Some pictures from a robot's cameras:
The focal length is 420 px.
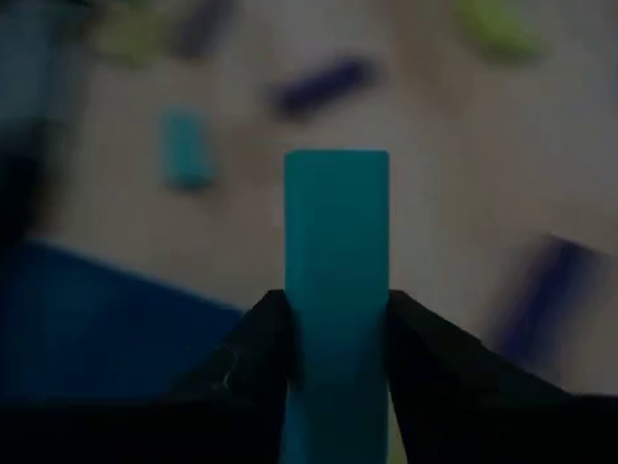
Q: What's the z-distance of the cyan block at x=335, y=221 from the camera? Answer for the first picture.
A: The camera is separated from the cyan block at x=335, y=221 by 3.4 inches.
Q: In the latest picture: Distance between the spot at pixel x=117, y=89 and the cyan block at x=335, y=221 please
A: The estimated distance from the cyan block at x=335, y=221 to the spot at pixel x=117, y=89 is 16.6 inches.
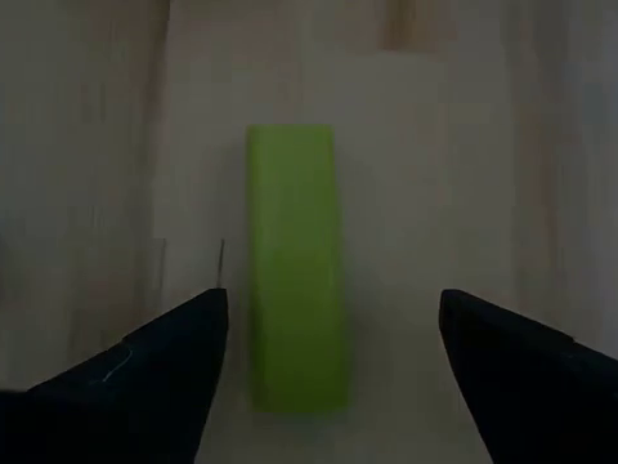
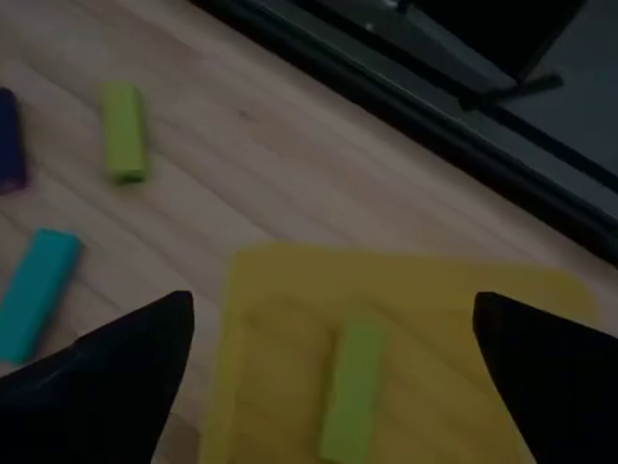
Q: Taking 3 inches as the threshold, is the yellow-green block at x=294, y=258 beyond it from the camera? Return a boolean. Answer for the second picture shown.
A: True
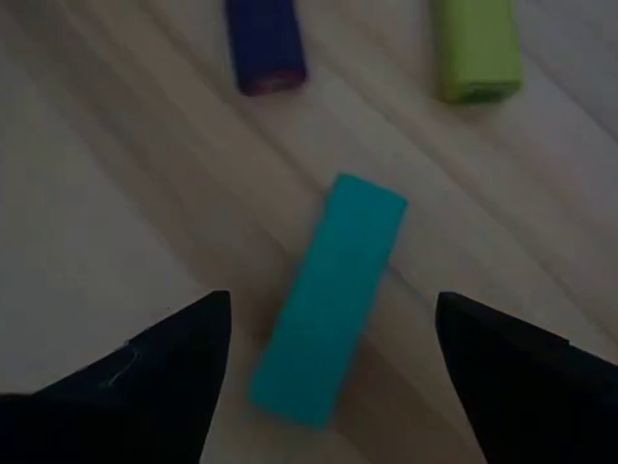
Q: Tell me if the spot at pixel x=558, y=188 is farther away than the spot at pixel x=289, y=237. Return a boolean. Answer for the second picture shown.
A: True
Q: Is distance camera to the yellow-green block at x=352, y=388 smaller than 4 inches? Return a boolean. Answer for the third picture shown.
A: False
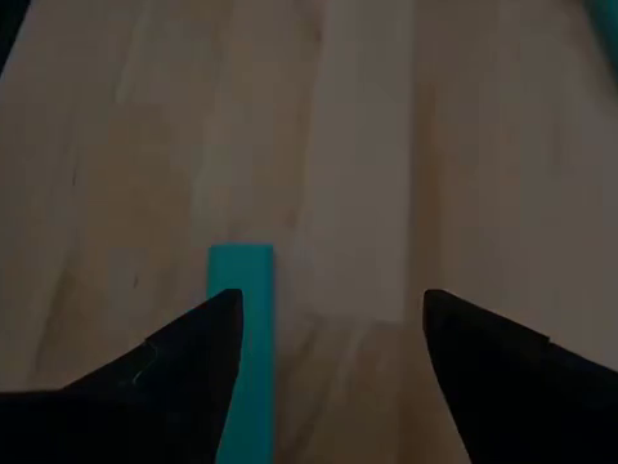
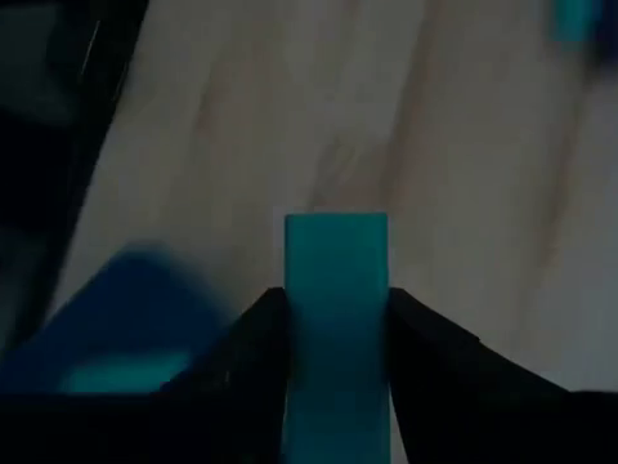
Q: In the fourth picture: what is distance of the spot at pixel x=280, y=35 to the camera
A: Along the camera's viewing axis, the spot at pixel x=280, y=35 is 5.5 inches out.
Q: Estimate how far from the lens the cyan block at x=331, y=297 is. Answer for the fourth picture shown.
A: The picture puts the cyan block at x=331, y=297 at a depth of 4.9 inches.
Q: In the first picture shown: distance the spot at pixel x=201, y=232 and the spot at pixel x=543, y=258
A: Going straight from the spot at pixel x=201, y=232 to the spot at pixel x=543, y=258 covers 8.6 inches.
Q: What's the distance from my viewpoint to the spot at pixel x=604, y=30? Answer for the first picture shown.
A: From the lens, the spot at pixel x=604, y=30 is about 10.8 inches away.
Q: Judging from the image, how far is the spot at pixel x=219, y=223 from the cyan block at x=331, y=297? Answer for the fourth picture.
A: A straight line from the spot at pixel x=219, y=223 to the cyan block at x=331, y=297 would be 1.8 inches long.
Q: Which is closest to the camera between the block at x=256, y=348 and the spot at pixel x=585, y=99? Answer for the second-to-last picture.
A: The nearer to the camera, of the block at x=256, y=348 and the spot at pixel x=585, y=99, is the block at x=256, y=348.
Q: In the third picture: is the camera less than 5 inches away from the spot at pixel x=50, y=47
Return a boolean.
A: False
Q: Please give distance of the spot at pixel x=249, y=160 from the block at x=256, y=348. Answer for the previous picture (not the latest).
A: Going straight from the spot at pixel x=249, y=160 to the block at x=256, y=348 covers 3.2 inches.
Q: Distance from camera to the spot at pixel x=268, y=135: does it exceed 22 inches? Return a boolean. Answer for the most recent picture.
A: False
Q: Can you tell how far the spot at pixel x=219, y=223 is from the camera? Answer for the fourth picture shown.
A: The distance between the camera and the spot at pixel x=219, y=223 comes out to 5.6 inches.
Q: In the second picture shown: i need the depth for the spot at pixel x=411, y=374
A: The range from the camera to the spot at pixel x=411, y=374 is 4.7 inches.
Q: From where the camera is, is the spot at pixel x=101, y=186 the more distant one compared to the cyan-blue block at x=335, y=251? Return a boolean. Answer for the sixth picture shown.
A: True
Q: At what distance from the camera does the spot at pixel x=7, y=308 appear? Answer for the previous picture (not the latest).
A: The picture puts the spot at pixel x=7, y=308 at a depth of 6.2 inches.
